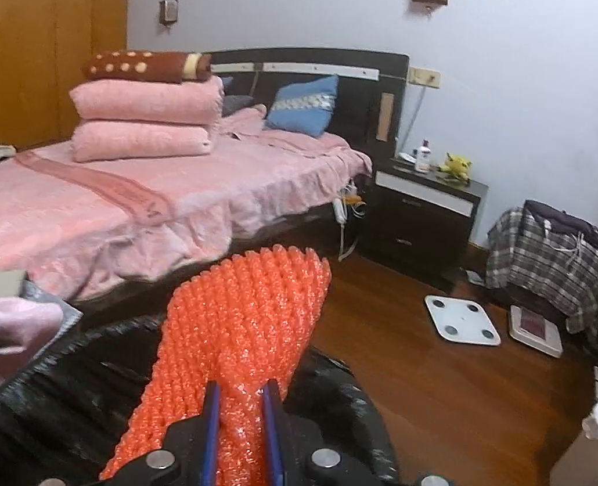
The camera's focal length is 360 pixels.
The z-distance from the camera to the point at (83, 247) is 714 mm.
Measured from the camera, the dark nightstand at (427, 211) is 1478 mm away.
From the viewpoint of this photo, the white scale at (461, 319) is 1330 mm away.
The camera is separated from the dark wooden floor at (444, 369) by 1062 mm.
